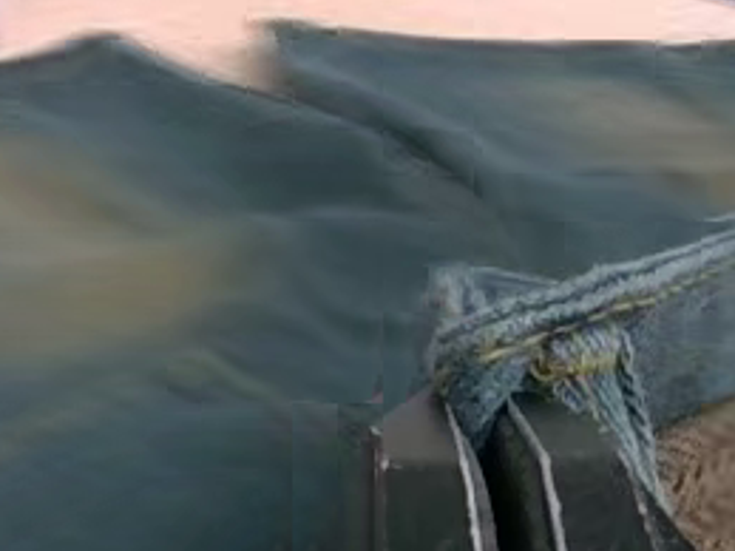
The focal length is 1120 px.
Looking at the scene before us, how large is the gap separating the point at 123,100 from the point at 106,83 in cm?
1.6

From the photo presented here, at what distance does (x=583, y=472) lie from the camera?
75 mm

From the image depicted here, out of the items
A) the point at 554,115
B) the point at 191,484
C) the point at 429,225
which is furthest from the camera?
the point at 554,115

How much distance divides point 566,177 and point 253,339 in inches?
5.89

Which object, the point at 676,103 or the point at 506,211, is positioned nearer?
the point at 506,211

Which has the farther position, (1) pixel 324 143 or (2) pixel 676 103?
(2) pixel 676 103

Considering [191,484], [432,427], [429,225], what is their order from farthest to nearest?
[429,225] → [191,484] → [432,427]

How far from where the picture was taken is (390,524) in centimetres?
6.9

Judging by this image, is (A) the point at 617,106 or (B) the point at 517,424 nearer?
(B) the point at 517,424

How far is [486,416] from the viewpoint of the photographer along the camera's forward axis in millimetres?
86

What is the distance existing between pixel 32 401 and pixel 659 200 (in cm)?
21.9

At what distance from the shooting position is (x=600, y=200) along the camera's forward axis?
36.3 cm

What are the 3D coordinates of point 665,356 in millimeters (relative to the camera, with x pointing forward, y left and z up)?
(123, -33, -9)

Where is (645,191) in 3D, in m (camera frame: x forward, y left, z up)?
(0.378, -0.093, 0.027)

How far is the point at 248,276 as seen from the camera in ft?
0.990

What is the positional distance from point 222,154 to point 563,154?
5.00 inches

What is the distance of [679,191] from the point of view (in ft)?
1.301

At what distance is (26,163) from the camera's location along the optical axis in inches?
14.86

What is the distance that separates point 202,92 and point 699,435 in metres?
0.328

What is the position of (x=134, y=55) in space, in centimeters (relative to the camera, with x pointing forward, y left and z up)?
(45.2, 9.2, 8.6)

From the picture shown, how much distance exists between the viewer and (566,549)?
0.069 meters

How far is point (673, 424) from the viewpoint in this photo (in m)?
0.124
